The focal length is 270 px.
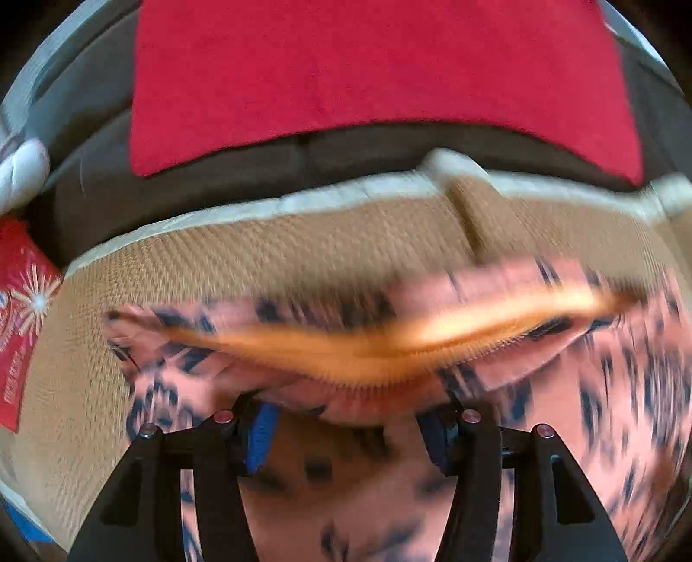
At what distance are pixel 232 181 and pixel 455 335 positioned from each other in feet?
0.855

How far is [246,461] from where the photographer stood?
0.069 metres

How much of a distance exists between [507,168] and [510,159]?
1.6 centimetres

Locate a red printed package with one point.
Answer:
[22,303]

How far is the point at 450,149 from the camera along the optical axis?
0.843 ft

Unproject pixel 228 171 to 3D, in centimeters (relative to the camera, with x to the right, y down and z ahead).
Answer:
(-12.5, -13.4, 23.8)

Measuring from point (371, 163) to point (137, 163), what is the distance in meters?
0.267

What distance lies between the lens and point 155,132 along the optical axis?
187mm

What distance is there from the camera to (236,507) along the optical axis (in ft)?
0.155

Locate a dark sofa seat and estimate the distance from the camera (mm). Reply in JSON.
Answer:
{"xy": [173, 190], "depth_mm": 234}

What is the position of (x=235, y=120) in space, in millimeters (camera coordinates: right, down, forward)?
(-110, -176, 203)

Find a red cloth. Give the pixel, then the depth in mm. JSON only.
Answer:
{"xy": [368, 78], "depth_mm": 197}

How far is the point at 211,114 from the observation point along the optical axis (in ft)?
0.636

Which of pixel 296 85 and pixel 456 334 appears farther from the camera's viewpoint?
pixel 296 85

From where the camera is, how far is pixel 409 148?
0.840 ft

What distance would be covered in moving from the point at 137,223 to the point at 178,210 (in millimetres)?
66

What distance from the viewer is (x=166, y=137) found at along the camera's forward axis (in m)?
0.194

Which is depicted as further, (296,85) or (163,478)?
(296,85)

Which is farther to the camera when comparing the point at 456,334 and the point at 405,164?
the point at 405,164

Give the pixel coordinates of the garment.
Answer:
(584, 389)

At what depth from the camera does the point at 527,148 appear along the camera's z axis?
0.260 metres
